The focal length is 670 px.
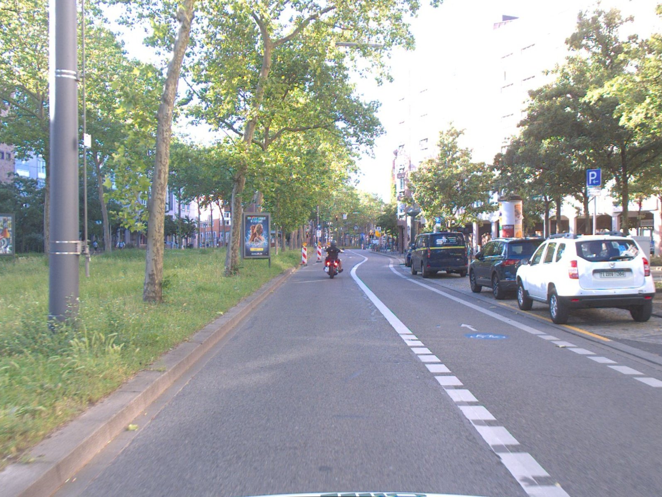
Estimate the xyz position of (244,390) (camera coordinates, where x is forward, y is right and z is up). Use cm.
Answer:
(684, -88, -138)

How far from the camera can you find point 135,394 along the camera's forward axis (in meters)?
6.01

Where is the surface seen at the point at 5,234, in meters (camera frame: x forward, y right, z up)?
(32.69, -15.82, 0.67)

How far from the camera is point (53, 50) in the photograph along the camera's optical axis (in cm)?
830

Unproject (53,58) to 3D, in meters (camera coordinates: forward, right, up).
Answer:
(8.35, -3.46, 2.25)

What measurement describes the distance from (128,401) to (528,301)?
1149 centimetres

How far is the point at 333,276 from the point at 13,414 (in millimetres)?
23237

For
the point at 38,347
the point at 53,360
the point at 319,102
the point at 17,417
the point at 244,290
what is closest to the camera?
the point at 17,417

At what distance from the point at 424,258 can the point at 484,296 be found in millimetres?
11048

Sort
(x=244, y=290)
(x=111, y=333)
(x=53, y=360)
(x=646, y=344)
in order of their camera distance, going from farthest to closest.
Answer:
(x=244, y=290), (x=646, y=344), (x=111, y=333), (x=53, y=360)

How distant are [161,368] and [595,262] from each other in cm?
838

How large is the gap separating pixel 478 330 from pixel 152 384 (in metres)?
6.76

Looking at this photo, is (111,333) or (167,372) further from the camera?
(111,333)

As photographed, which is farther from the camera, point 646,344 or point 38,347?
point 646,344

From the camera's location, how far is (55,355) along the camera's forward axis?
7.37 m

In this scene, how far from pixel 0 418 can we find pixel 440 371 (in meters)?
4.76

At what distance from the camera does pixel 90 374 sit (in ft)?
21.1

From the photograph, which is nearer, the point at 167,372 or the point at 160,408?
the point at 160,408

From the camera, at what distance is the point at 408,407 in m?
6.21

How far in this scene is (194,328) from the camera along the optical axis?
9849mm

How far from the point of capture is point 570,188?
27.8 metres

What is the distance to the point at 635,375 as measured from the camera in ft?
25.4

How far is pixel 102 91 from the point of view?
39.0m
